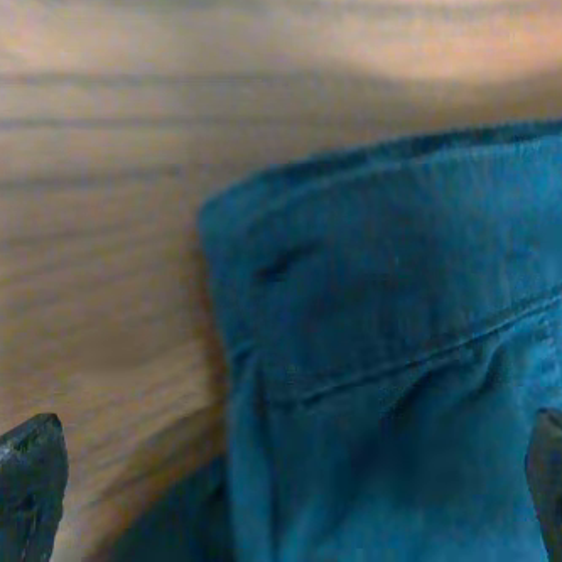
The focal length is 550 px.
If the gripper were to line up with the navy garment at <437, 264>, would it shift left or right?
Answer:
Right
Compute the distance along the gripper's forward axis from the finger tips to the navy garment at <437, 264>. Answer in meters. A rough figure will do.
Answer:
0.07 meters
